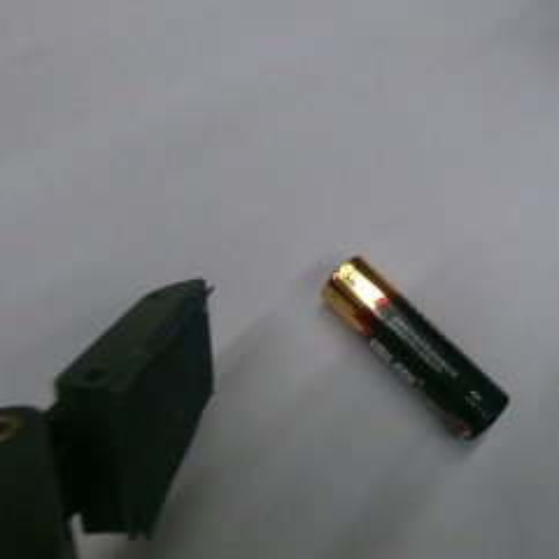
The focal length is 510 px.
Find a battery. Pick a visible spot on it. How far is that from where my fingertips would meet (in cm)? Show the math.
Where the fingertips would meet: pixel (385, 313), depth ~ 11.4 cm
Battery: pixel (436, 369), depth ~ 11.7 cm
Ahead = object depth - fingertip depth = 11.7 - 11.4 = 0.3 cm
Right of the fingertips ~ 1.2 cm
Down from the fingertips ~ 1.3 cm
Total distance = sqrt(ahead**2 + right**2 + down**2) = sqrt(0.3**2 + 1.2**2 + 1.3**2) = 1.8 cm
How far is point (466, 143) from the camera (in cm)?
16.6
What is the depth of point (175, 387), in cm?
7.9
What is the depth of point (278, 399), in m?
0.117
